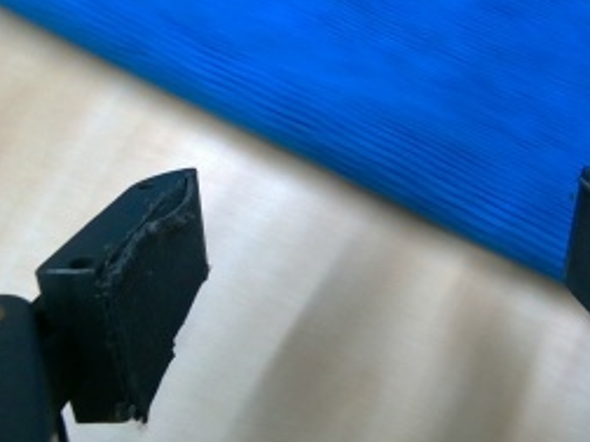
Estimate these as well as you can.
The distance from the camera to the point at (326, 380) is 12.1 centimetres.
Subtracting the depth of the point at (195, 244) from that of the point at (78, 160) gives 6.0 centimetres.
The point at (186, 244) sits 9.3 centimetres from the camera.
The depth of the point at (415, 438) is 11.3 centimetres.
